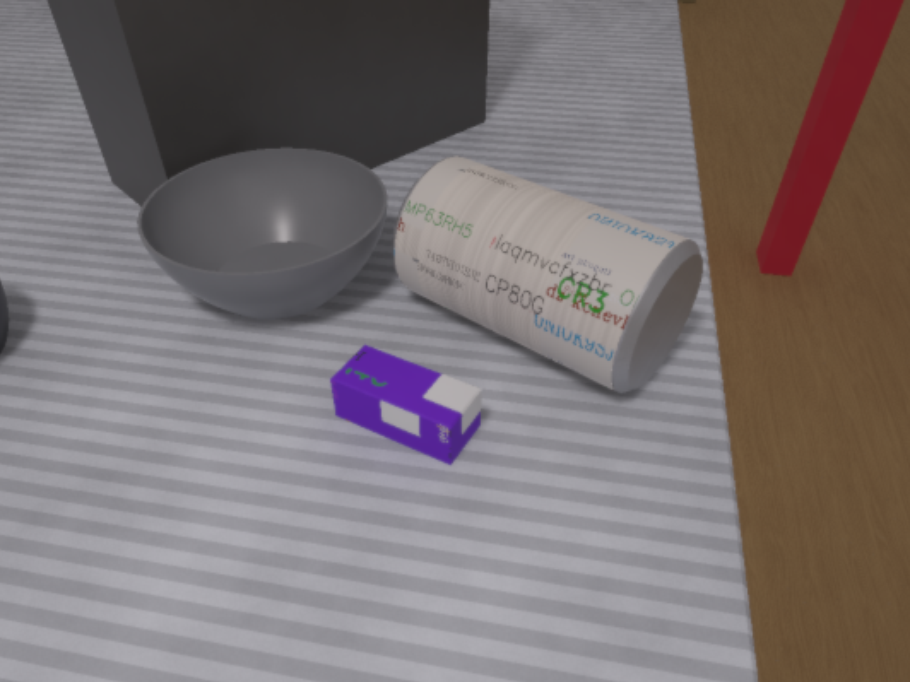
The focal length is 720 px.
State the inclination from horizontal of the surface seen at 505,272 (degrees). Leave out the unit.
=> 63
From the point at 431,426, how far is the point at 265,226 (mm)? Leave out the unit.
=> 184
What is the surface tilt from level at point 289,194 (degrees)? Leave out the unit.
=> 58
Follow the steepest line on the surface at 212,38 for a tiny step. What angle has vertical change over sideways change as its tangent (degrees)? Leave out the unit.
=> 90
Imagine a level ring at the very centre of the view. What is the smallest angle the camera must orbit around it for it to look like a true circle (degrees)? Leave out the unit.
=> 50
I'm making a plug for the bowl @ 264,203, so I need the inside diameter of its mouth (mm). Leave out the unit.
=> 113
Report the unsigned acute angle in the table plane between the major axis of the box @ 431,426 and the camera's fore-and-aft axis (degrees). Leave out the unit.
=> 61
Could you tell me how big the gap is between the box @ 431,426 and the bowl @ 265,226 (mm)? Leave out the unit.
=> 39
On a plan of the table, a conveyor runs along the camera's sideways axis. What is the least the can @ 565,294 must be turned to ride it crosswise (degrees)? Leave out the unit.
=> 52
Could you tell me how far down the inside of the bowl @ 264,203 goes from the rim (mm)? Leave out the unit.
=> 41
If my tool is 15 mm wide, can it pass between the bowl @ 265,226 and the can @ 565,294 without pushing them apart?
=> No.
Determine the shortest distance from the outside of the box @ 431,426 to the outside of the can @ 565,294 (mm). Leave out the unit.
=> 35
